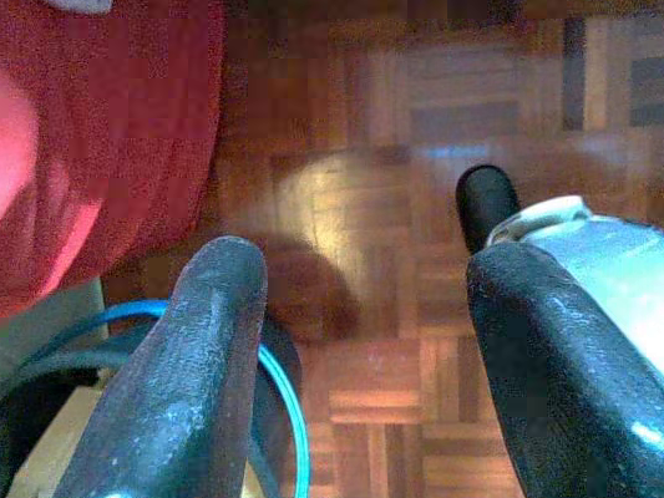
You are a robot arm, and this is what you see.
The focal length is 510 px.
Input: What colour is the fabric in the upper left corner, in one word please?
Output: Red
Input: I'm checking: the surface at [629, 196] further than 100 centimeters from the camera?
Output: No.
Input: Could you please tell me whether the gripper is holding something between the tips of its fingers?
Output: No, the gap is empty.
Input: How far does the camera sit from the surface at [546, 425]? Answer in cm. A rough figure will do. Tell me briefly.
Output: That's 7 centimeters.
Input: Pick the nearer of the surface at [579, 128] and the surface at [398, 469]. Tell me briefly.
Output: The surface at [579, 128] is closest.
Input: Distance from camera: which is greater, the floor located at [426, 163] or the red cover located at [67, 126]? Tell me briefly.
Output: The floor is farther.
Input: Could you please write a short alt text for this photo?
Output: Two dark gripper fingers reach out above a shiny wooden parquet floor, with fabric and other items at the sides.
